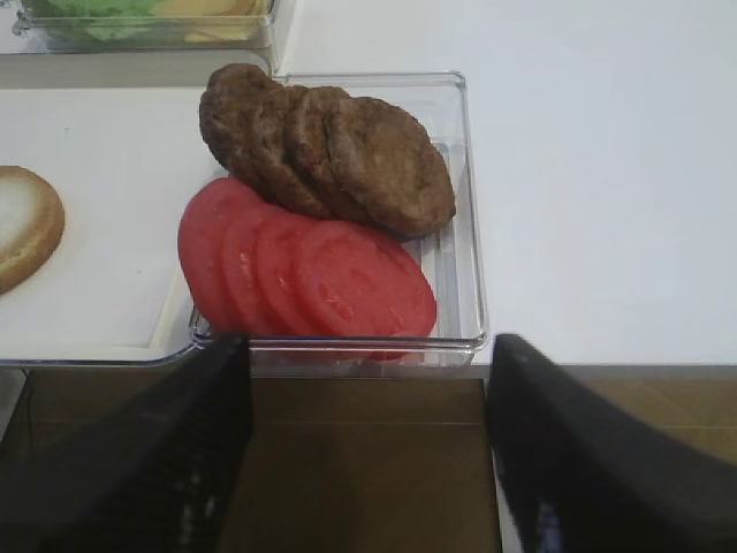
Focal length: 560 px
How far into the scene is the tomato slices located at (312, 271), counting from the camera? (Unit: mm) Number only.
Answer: 271
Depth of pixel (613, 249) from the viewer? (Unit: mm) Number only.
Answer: 329
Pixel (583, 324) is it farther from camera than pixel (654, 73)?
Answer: No.
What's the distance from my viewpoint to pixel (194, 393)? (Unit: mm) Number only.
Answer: 90
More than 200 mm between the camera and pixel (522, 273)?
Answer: Yes.
